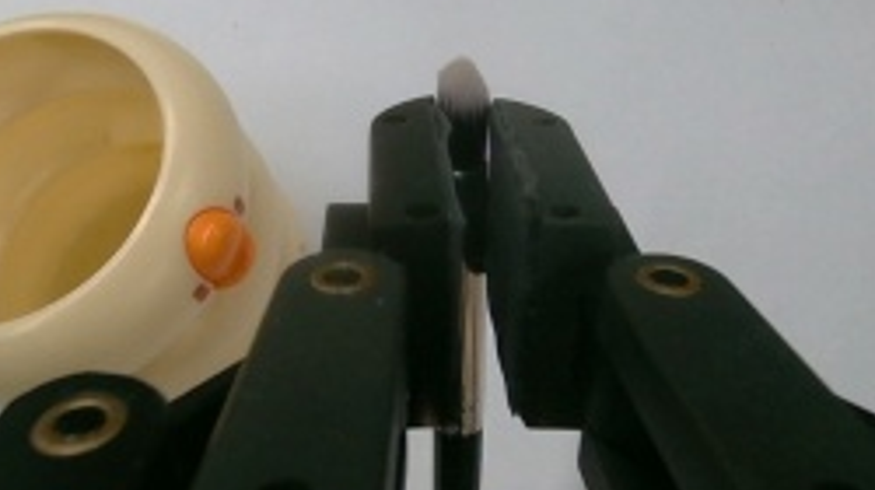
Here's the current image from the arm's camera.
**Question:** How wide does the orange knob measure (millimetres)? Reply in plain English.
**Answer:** That'd be about 15 mm.

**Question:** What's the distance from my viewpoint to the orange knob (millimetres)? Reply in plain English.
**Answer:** I'd say 173 mm.

